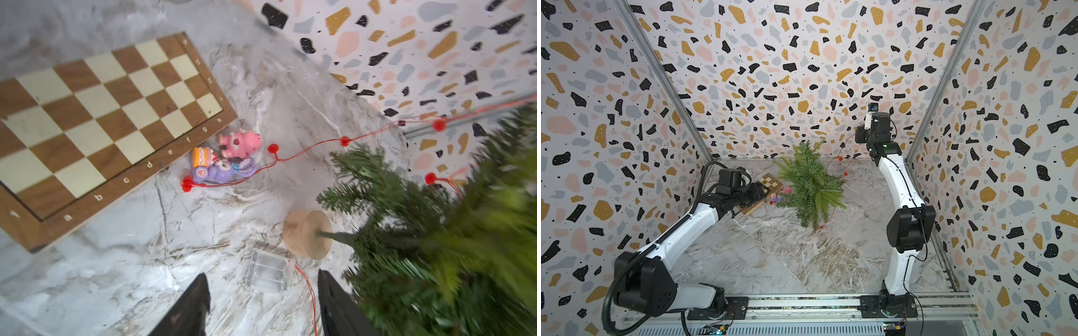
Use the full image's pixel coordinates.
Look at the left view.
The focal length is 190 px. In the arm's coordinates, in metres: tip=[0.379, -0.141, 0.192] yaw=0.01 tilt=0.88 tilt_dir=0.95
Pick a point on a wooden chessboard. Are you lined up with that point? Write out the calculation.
Wooden chessboard: at (96, 122)
Going straight down, the gripper lands at: (182, 242)
Offset right in the image: about -0.096 m
Offset up in the image: about 0.115 m
Image right, in the arm's axes = (cos(yaw), sin(yaw)) = (cos(0.01), sin(0.01)) = (1.000, 0.010)
Image up, in the arm's axes = (-sin(yaw), cos(yaw)) = (-0.010, 1.000)
Move = offset right * image right + offset up * image up = -0.096 * (1.000, 0.010) + 0.115 * (-0.010, 1.000) = (-0.097, 0.114) m
Goal = tip + move = (0.379, -0.141) + (-0.097, 0.114) = (0.282, -0.027) m
Distance to move = sqrt((-0.097)^2 + 0.114^2) = 0.150 m
Lined up (within 0.02 m)? 0.150 >= 0.02, so no
